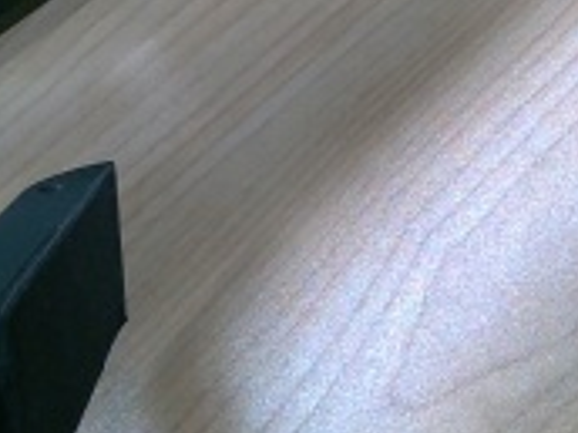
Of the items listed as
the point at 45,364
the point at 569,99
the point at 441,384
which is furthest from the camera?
the point at 569,99

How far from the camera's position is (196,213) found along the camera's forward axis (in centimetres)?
17.7

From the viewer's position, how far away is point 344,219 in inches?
6.66

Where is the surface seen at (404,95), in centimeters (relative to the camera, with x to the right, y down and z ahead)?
(2.9, -3.1, 18.3)

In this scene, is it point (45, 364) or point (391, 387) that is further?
point (391, 387)

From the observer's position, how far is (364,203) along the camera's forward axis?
17.1 cm

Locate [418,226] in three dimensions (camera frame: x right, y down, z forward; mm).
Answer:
(29, 2, 165)

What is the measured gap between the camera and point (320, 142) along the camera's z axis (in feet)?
0.594

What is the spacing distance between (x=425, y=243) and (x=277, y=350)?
0.131 feet

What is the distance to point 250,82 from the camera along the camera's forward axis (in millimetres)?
194

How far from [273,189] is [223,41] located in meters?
0.052

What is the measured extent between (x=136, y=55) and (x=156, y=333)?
8.5 cm

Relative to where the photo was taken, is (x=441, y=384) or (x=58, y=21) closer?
(x=441, y=384)

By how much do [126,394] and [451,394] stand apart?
68 millimetres

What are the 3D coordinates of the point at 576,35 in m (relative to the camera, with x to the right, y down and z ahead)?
(0.074, -0.047, 0.183)

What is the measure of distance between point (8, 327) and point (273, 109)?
125 millimetres

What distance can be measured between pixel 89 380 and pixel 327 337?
69mm

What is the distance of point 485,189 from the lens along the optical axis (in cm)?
16.7

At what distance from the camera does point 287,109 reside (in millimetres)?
188

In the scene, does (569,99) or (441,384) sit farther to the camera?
(569,99)

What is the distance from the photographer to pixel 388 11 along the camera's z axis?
0.198 metres

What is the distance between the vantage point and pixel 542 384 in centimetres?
14.4

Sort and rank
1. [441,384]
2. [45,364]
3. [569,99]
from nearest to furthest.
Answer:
[45,364] < [441,384] < [569,99]
